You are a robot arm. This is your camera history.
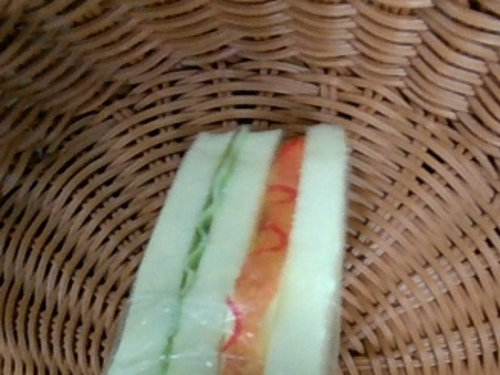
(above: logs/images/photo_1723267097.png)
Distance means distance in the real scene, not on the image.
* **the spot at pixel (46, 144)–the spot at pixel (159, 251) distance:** 0.090 metres
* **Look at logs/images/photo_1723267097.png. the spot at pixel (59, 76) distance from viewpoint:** 0.191 metres
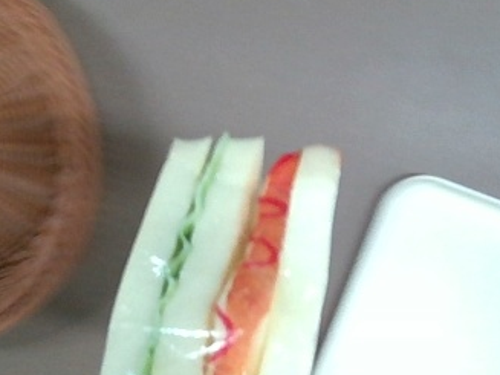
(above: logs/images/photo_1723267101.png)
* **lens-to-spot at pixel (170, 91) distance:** 0.453 metres
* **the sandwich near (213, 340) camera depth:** 0.120 metres
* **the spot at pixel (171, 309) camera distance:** 0.125 metres
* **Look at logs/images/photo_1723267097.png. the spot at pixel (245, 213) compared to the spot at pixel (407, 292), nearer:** The spot at pixel (245, 213)
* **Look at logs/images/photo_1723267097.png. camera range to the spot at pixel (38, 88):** 0.190 metres
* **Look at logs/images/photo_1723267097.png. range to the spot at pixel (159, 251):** 0.138 metres
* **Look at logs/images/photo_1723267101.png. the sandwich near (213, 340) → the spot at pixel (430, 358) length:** 0.390 metres
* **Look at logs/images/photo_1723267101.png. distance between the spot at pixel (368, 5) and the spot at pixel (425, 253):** 0.188 metres
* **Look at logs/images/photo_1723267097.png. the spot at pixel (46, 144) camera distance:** 0.208 metres
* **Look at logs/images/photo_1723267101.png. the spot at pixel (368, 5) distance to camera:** 0.437 metres
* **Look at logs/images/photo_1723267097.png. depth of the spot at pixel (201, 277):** 0.131 metres
